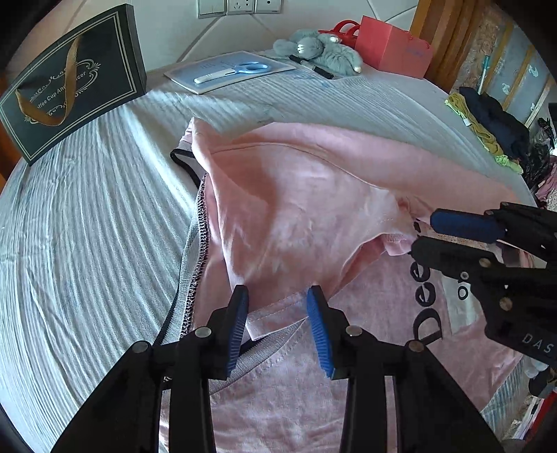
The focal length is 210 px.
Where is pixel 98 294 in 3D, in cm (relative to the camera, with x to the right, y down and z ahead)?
(-13.4, 4.3, 11.6)

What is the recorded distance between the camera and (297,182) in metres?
0.150

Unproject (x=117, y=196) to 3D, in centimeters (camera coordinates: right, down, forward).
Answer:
(-14.5, -3.7, 15.4)

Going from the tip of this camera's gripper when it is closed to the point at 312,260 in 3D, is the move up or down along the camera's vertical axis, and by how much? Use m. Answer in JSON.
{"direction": "up", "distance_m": 0.020}

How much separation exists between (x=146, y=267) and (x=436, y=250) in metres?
0.184

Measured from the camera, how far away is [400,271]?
0.457ft

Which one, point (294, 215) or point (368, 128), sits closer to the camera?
point (294, 215)

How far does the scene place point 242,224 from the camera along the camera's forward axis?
13.1 centimetres

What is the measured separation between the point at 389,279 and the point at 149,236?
0.586ft

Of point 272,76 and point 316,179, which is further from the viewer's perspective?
point 272,76

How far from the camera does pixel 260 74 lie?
266mm

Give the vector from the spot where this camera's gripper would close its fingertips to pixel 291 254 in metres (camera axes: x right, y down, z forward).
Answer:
(0.010, -0.024, 0.004)

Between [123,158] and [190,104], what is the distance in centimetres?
11.0

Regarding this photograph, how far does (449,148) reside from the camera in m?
0.242

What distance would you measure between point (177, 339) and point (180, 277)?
0.040 meters

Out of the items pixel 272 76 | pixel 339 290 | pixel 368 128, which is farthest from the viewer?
pixel 272 76

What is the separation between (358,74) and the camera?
0.313 meters

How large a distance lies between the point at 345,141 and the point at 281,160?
0.066m

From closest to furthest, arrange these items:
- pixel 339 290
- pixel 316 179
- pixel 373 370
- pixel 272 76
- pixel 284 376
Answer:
pixel 373 370
pixel 284 376
pixel 339 290
pixel 316 179
pixel 272 76

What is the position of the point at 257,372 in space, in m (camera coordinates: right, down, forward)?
(-0.010, 0.078, 0.105)

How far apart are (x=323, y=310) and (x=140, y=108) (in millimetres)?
332

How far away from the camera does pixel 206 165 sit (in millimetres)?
131

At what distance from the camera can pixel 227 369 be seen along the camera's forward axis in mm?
63

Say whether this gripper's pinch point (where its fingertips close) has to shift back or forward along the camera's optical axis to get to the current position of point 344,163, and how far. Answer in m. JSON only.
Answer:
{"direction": "forward", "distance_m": 0.033}

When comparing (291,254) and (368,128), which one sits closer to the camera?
(291,254)

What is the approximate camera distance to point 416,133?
9.41 inches

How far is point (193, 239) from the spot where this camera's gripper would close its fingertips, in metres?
0.064
